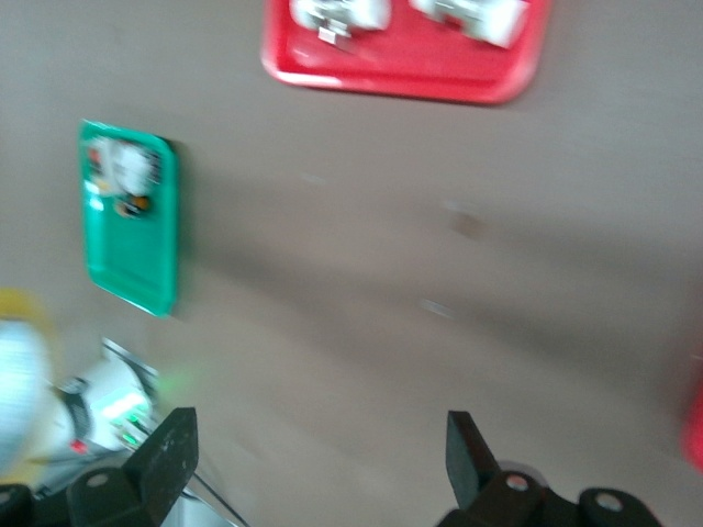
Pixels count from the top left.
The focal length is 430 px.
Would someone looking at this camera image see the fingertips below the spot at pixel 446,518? No
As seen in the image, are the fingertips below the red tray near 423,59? Yes
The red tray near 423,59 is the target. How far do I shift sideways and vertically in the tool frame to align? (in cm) Right by 9.3 centimetres, up by 25.5 centimetres
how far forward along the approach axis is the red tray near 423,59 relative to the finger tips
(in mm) About 347 millimetres
